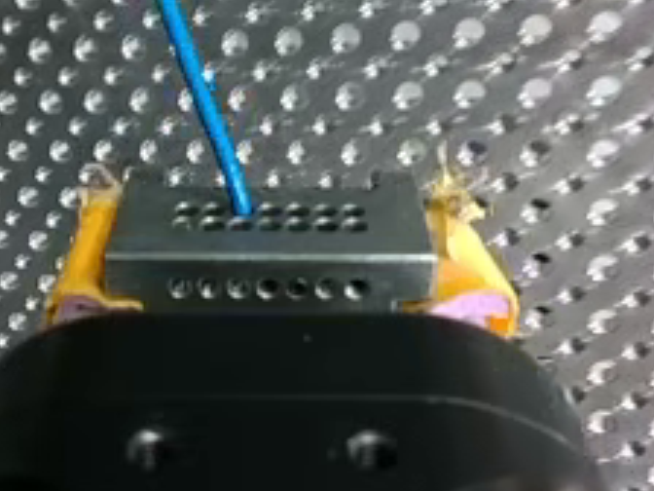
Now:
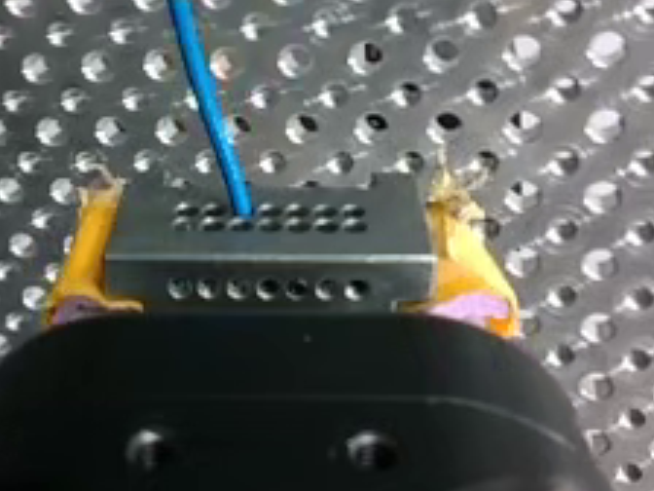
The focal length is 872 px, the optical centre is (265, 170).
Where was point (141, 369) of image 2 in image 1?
on the gripper
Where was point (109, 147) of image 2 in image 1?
hidden
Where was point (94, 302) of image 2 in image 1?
on the gripper
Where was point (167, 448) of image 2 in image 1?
on the gripper
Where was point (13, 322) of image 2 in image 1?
hidden
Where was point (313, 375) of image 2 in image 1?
on the gripper
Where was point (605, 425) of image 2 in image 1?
out of view
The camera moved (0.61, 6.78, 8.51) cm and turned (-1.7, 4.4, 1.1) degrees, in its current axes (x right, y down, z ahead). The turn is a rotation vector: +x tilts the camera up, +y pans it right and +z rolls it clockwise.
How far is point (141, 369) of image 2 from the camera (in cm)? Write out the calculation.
In image 1: it moves with the camera, so can't triangulate
Depth ~ 7.9 cm
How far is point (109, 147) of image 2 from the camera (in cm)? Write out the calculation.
In image 1: hidden, so can't triangulate
Depth ~ 26.4 cm
